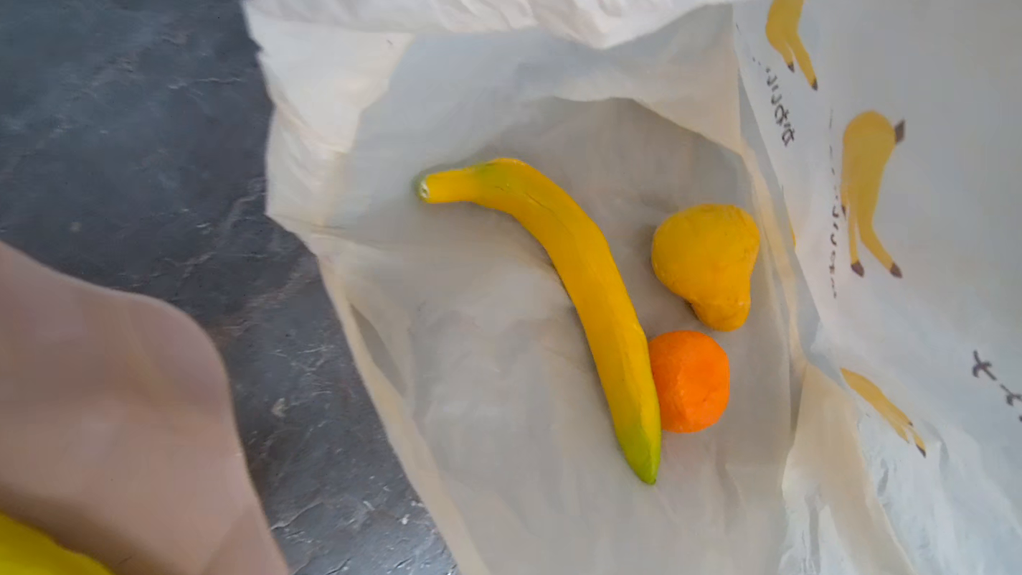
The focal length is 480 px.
**Question:** depth of the banana seen at (x=505, y=185)
Roughly is fine.
**Answer:** 10 inches

**Question:** Is the orange seen at (x=691, y=368) more than 3 inches wide, edge to edge? Reply YES or NO.
**Answer:** NO

